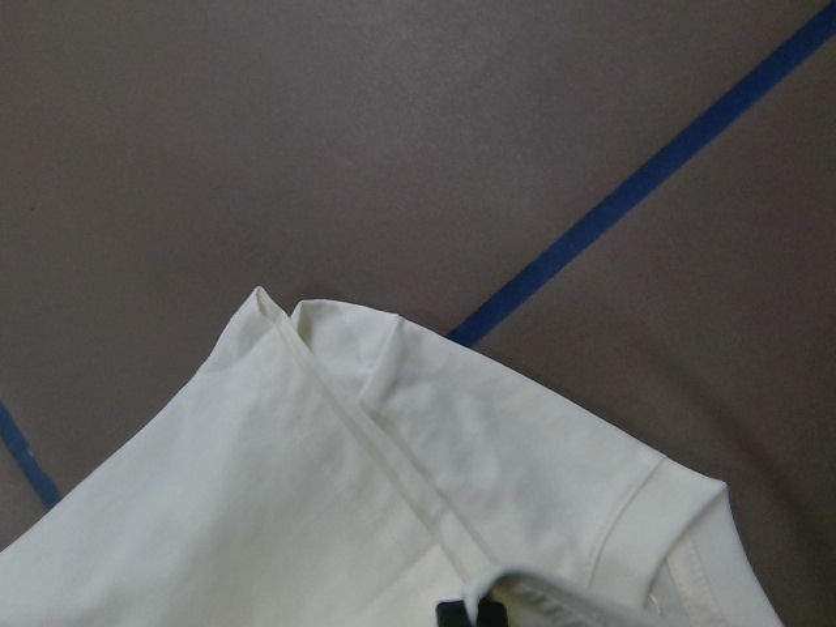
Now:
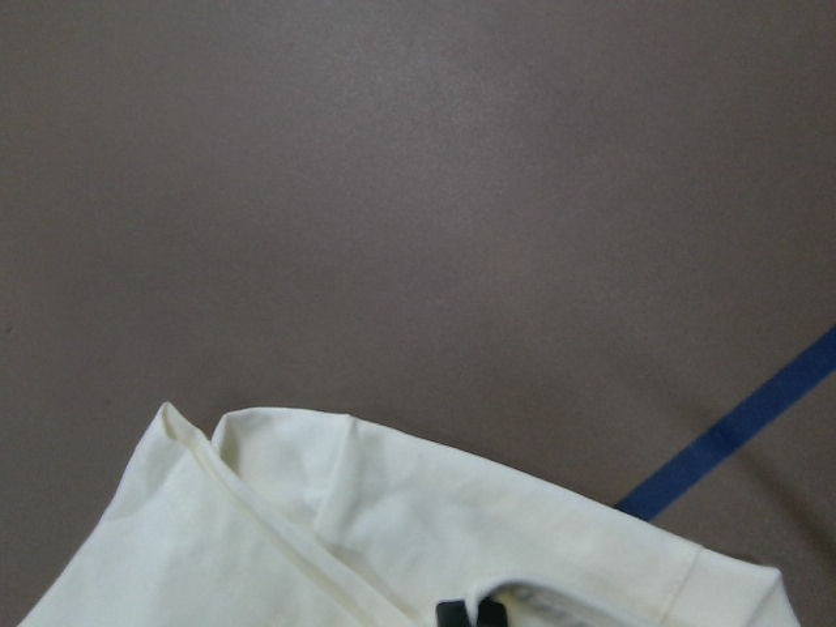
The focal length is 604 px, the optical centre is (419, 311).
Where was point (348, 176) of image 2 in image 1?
[285, 74]
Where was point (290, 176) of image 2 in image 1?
[242, 77]
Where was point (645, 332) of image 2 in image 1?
[508, 178]
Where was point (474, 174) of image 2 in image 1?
[381, 65]
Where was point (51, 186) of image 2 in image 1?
[66, 98]
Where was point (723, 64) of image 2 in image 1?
out of view
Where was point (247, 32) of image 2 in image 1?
out of view
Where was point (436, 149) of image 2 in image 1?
[352, 47]
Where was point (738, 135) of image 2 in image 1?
[585, 18]
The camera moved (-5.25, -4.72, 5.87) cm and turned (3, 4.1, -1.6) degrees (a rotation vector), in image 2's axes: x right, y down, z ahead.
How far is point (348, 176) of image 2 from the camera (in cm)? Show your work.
In image 1: (285, 74)
Lens distortion: small
Without the rotation = (285, 74) rotated by (-3, -4.1, 1.6) degrees = (248, 102)
Disparity in x = 248 − 348 = -100 px
Pixels from centre = 248 − 419 = -171 px
Depth = (focal length × move right − pixels from centre × move ahead) ÷ disparity = (604 × (-5.25) − (-171) × 5.87) ÷ (-100) = (-3171 − (-1003.77)) ÷ (-100) = -2167.23 ÷ (-100) = 21.7 cm
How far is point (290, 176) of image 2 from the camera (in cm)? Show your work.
In image 1: (242, 77)
Lens distortion: small
Without the rotation = (242, 77) rotated by (-3, -4.1, 1.6) degrees = (204, 102)
Disparity in x = 204 − 290 = -86 px
Pixels from centre = 204 − 419 = -215 px
Depth = (focal length × move right − pixels from centre × move ahead) ÷ disparity = (604 × (-5.25) − (-215) × 5.87) ÷ (-86) = (-3171 − (-1262.05)) ÷ (-86) = -1908.95 ÷ (-86) = 22.2 cm
